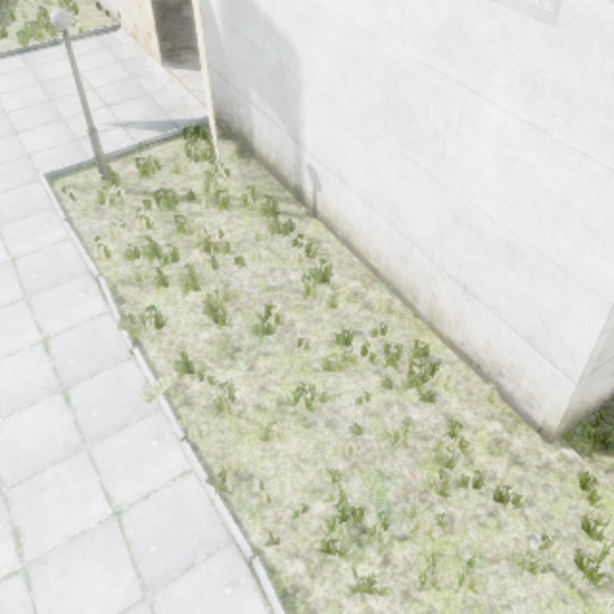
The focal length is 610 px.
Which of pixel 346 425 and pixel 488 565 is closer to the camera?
pixel 488 565

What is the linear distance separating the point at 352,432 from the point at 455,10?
5.18m

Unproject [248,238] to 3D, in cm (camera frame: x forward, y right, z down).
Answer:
(1056, -101, -125)

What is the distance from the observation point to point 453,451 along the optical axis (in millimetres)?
7539

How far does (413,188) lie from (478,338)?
216 centimetres

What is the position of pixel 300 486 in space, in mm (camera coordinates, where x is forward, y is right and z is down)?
(7716, -72, 2043)

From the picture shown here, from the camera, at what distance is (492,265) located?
7310 mm

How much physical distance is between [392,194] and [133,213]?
16.6ft

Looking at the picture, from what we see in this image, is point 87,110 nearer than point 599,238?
No

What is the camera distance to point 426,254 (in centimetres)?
839

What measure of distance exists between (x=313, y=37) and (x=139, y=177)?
4.90m

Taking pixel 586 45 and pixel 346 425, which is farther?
pixel 346 425

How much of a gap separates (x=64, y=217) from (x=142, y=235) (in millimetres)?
1471

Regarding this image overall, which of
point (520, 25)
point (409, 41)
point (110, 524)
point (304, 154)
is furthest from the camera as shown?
point (304, 154)

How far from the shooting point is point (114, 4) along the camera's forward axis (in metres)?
16.1

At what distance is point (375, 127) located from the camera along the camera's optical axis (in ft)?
26.4

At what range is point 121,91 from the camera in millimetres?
14042

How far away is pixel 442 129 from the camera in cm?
692

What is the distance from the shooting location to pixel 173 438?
26.7ft

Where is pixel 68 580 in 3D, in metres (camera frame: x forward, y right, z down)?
(7.07, -2.51, 2.80)

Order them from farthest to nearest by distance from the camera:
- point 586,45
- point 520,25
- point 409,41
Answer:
1. point 409,41
2. point 520,25
3. point 586,45

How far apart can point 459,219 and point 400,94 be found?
1711mm

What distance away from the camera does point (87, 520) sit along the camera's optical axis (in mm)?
7508
